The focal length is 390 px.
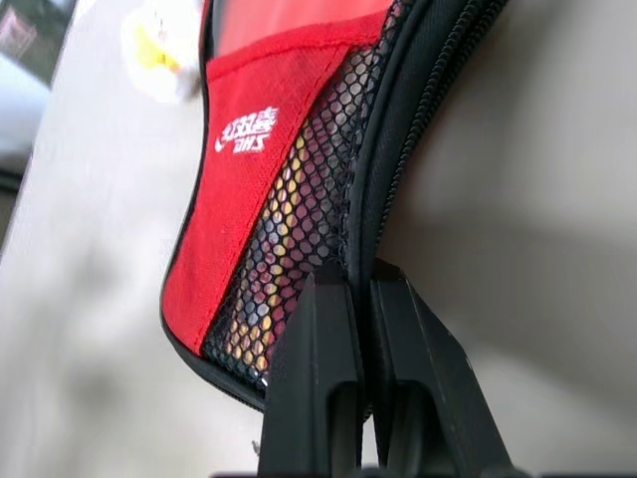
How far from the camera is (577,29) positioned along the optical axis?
103mm

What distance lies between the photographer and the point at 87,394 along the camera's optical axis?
263 mm

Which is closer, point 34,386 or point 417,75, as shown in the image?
point 417,75

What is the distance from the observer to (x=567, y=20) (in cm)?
10.5

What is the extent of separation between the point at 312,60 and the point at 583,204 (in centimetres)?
8.6

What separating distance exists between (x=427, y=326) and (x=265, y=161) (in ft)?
0.245

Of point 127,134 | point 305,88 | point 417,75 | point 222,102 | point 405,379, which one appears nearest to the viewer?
point 405,379

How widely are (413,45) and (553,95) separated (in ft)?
0.146

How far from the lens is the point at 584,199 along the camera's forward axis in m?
0.095

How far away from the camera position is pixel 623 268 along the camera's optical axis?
0.292ft

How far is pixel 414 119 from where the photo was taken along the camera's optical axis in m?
0.090

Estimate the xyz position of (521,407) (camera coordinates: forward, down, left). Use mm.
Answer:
(96, 42, -52)

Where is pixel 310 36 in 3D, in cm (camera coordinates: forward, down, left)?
(12.8, -6.7, 0.0)

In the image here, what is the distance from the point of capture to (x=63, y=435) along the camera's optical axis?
276 millimetres

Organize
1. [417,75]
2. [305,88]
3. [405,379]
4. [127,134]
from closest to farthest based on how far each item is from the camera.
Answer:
[405,379] → [417,75] → [305,88] → [127,134]

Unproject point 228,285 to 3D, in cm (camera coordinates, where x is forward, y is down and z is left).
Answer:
(12.5, 1.5, 2.6)

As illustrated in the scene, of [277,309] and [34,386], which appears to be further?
[34,386]

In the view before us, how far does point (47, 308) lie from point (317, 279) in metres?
0.360

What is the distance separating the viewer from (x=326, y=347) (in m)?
0.066

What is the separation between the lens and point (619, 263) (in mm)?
90

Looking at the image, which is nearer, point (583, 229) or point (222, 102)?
point (583, 229)

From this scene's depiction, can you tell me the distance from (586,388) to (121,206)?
29.4 cm

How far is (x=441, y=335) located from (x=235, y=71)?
0.456ft
